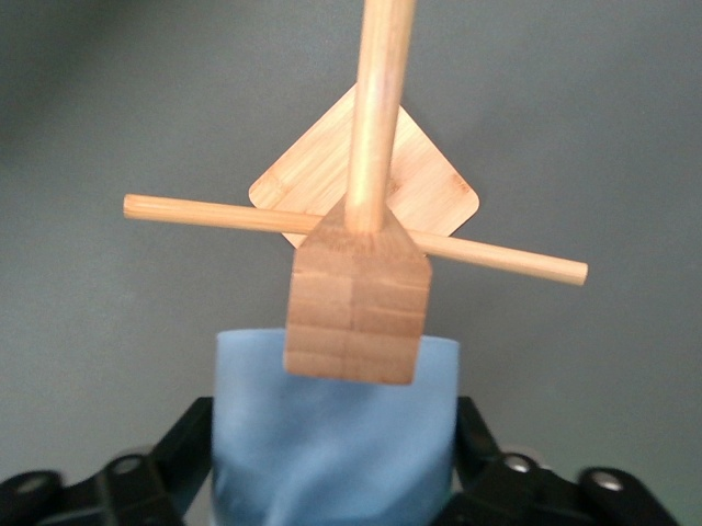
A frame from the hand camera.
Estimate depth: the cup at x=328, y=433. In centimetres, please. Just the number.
10.7
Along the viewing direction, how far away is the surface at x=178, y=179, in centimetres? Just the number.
40.8
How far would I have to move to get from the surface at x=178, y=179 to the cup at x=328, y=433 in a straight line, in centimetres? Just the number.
36.4
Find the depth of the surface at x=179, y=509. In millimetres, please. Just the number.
119
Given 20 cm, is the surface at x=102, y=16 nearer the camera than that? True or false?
False
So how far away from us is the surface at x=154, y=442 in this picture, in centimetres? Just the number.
46.7
